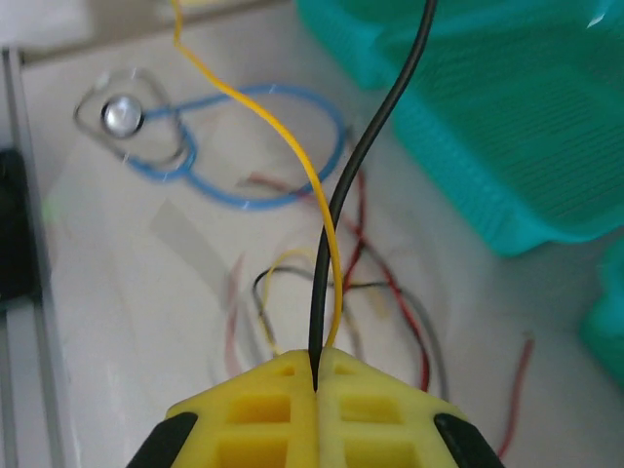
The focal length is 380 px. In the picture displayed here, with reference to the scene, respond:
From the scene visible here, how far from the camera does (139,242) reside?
37.1cm

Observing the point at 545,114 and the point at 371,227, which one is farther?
the point at 545,114

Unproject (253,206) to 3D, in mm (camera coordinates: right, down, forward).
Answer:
(-58, -28, 389)

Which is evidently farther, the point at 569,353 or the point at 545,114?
the point at 545,114

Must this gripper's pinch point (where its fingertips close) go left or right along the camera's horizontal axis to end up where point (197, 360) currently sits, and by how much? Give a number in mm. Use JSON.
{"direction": "left", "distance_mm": 93}

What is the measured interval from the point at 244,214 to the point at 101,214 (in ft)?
0.48

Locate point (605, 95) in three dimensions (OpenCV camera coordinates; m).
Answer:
(0.372, -0.175, 0.477)

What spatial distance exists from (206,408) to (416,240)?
332mm

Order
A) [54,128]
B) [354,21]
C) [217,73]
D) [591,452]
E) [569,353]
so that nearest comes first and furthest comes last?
[591,452], [569,353], [354,21], [54,128], [217,73]

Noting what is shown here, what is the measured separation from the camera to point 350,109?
47.1 centimetres

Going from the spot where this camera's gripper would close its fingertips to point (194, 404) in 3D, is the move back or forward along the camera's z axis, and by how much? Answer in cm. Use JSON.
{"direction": "back", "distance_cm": 2.7}

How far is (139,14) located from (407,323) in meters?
0.59

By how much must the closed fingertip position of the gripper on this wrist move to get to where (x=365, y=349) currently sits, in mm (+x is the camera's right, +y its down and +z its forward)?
(44, 62, 224)

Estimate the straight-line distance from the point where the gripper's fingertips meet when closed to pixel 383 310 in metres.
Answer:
0.25

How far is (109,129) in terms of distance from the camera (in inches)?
17.19

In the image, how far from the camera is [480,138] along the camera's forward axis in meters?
0.44

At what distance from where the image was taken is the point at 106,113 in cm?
43.5

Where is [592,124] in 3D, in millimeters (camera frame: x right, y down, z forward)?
(339, -132, 455)

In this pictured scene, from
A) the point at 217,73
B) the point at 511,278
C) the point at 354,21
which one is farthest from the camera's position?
the point at 217,73

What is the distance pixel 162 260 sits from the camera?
1.182 feet

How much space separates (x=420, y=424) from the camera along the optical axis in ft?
0.20

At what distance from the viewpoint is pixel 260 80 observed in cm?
50.0

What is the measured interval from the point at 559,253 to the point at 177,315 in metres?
0.36

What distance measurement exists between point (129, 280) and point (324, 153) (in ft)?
0.79

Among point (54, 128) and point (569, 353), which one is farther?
point (54, 128)

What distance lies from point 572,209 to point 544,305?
0.12 meters

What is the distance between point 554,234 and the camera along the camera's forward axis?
0.838 feet
